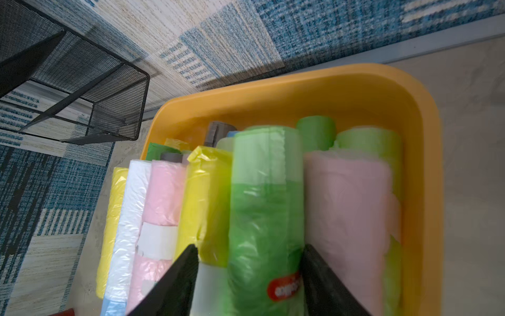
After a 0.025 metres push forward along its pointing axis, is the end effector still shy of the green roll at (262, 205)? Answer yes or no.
no
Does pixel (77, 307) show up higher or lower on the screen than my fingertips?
lower
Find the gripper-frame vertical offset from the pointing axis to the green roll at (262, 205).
up: 0.025 metres
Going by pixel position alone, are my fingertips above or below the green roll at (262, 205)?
below
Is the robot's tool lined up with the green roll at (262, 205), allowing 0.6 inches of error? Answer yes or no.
no
